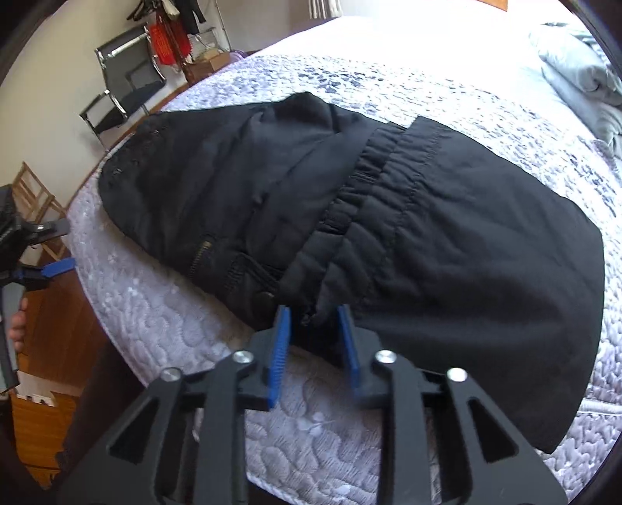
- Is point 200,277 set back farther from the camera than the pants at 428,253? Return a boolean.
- true
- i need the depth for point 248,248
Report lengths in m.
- Point 248,248 sits about 0.160m away.
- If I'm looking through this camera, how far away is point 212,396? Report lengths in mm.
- I'd estimate 55mm.
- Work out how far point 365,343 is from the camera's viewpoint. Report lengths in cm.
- Somewhere near 8.5cm.
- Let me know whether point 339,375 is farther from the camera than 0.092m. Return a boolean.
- true
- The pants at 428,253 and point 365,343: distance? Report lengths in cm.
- It's about 7.3cm.
